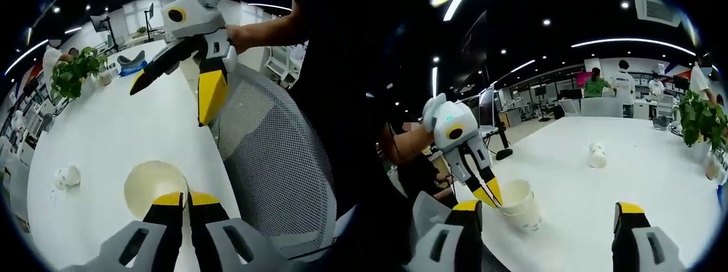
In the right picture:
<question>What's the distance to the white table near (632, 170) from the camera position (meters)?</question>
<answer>0.330 meters</answer>
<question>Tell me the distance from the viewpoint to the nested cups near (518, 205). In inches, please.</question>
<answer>6.6 inches</answer>
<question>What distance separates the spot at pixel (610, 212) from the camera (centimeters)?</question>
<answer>22.3 centimeters</answer>
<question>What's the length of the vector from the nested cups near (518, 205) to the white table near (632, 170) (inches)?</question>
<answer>14.9 inches</answer>
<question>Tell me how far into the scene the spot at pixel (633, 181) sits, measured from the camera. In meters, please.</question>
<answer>0.286 meters</answer>
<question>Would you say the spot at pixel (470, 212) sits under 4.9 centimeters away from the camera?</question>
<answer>no</answer>
